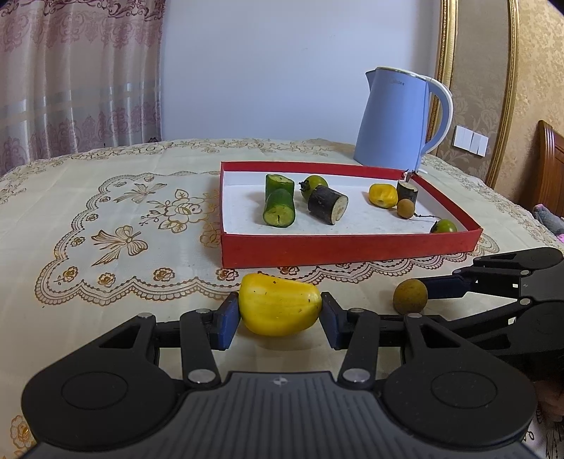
> Say whether the spot at pixel (473, 88) is located less than 0.45 m from the camera that shot this. Reply YES or NO.
NO
> Say whether the spot at pixel (299, 174) is located less than 0.3 m from the camera that shot this. Reply YES or NO.
NO
> Say whether the spot at pixel (123, 151) is located less than 0.28 m from the camera that shot this. Reply YES or NO.
NO
> Say whether the spot at pixel (380, 311) is located less than 0.11 m from the camera that shot this. Reply YES or NO.
NO
> Say whether the spot at pixel (232, 191) is located less than 0.2 m from the camera that shot this. Reply YES or NO.
NO
